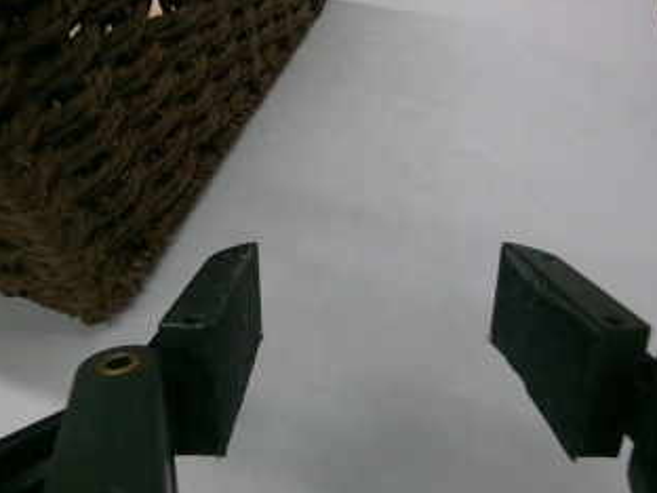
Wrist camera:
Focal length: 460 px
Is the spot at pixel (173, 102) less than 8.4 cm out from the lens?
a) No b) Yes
a
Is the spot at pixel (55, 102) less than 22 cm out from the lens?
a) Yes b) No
a
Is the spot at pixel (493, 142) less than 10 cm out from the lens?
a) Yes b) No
b
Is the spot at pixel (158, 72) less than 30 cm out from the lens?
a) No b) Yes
b
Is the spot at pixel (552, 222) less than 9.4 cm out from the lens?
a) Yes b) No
b
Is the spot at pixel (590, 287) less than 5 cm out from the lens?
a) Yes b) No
b
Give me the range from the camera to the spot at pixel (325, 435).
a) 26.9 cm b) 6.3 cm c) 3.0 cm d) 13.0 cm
d
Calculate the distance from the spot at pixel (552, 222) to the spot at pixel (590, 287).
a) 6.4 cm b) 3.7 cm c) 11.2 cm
c
